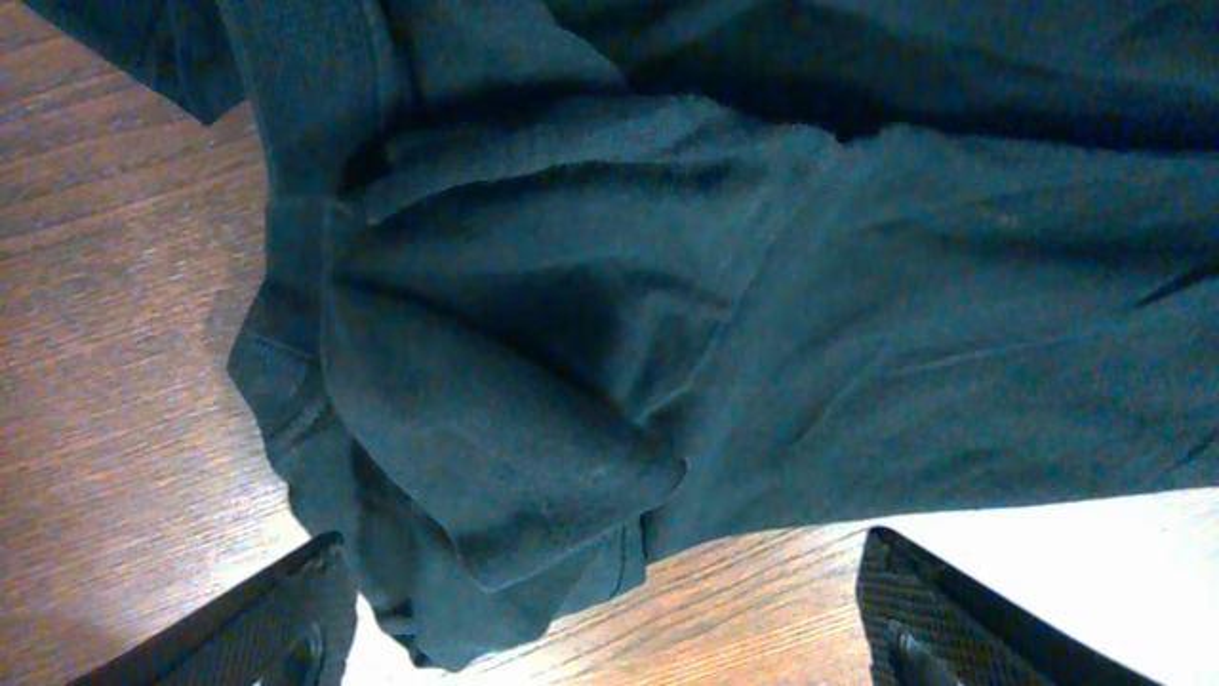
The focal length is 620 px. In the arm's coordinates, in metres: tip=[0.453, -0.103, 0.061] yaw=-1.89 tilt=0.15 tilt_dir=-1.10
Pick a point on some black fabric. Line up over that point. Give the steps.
Black fabric: at (743, 265)
Going straight down, the gripper lands at: (579, 384)
Error right in the picture ≈ 0.039 m
Error up in the picture ≈ 0.032 m
Picture right, in the arm's axes = (cos(yaw), sin(yaw)) = (cos(-1.89), sin(-1.89)) = (-0.314, -0.949)
Picture up, in the arm's axes = (-sin(yaw), cos(yaw)) = (0.949, -0.314)
Move = error right · picture right + error up · picture up = 0.039 · (-0.314, -0.949) + 0.032 · (0.949, -0.314) = (0.018, -0.047) m
Goal = tip + move = (0.453, -0.103) + (0.018, -0.047) = (0.471, -0.150) m
Distance to move = √(0.018² + (-0.047)²) = 0.050 m
Already lined up (within 0.02 m)? 0.050 ≥ 0.02, so no
